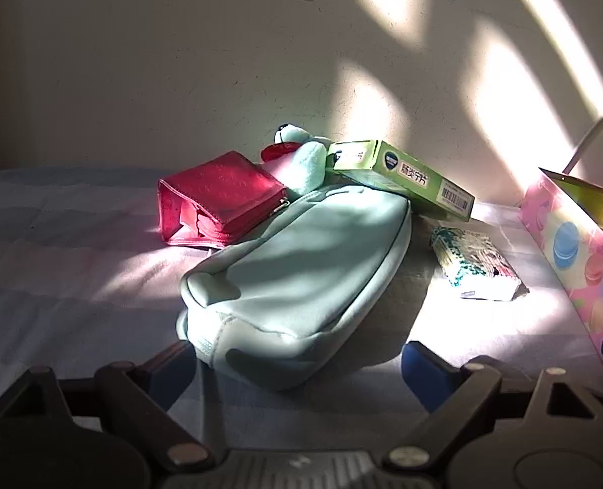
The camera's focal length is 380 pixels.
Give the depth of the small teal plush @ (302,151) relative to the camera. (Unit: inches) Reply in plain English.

The distance from the camera to the small teal plush @ (302,151) is 12.4 inches.

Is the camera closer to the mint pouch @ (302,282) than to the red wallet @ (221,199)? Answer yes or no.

yes

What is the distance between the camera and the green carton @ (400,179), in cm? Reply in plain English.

Looking through the camera, the green carton @ (400,179) is about 28.7 centimeters away.

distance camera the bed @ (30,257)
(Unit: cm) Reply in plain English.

Relative to the camera, the bed @ (30,257) sits at a depth of 24.7 centimeters.

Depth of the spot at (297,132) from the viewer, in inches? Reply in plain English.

The depth of the spot at (297,132) is 13.9 inches.

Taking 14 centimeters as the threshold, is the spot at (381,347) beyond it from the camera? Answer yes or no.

yes

